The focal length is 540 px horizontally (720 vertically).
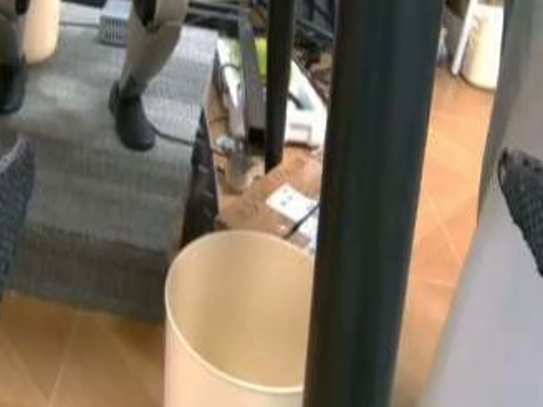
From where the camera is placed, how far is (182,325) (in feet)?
2.289

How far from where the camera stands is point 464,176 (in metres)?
1.628

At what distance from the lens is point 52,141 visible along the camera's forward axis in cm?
108.3

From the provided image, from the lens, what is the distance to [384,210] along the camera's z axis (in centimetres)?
26.6

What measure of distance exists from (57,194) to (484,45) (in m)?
1.797

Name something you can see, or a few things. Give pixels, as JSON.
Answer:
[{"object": "bucket", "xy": [239, 363]}]

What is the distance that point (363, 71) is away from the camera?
24.4 centimetres

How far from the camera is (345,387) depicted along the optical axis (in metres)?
0.294

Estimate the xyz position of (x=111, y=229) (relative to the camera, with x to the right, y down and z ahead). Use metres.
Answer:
(-0.284, 0.034, 0.927)

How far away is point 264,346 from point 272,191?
9.16 inches

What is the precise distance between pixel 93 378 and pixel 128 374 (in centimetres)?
5.5

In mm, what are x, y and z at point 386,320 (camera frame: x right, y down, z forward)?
(58, 45, 290)

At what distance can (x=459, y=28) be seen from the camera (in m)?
2.239

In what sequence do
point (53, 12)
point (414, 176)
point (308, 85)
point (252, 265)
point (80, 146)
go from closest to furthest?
1. point (414, 176)
2. point (252, 265)
3. point (80, 146)
4. point (53, 12)
5. point (308, 85)

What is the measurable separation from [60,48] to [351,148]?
53.63 inches

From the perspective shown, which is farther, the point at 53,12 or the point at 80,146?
the point at 53,12

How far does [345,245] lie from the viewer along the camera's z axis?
0.890 ft

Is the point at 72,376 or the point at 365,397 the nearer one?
the point at 365,397
